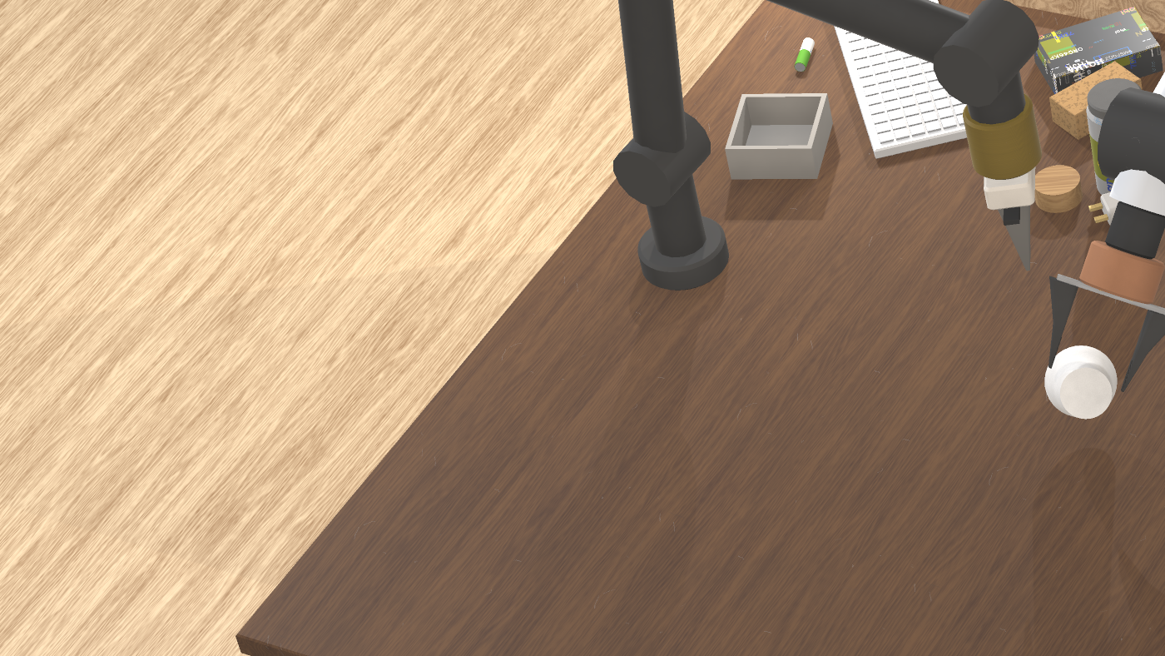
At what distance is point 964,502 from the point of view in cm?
443.7

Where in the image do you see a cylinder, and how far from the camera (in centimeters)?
(1058, 189), 476.4 centimeters

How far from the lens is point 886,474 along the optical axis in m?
4.494

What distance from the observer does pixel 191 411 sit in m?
5.800

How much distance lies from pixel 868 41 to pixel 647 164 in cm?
49.6

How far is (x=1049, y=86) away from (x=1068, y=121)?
3.83 inches

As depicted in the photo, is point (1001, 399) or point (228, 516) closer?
point (1001, 399)

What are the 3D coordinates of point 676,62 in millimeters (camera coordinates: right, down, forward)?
(104, -293, 4618)

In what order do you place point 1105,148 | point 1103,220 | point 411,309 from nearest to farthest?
1. point 1105,148
2. point 1103,220
3. point 411,309

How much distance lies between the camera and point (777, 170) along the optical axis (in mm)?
4909

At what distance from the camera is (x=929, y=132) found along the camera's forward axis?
16.103ft

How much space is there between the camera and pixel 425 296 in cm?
589.7

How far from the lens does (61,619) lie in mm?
5523

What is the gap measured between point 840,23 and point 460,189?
176.0 centimetres

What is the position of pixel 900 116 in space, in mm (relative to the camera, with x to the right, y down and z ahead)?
(377, -250, 4937)

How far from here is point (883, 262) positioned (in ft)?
15.633

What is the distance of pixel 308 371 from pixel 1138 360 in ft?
5.618

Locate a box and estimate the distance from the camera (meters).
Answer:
(1098,49), 4.930 meters

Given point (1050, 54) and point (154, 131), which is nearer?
point (1050, 54)
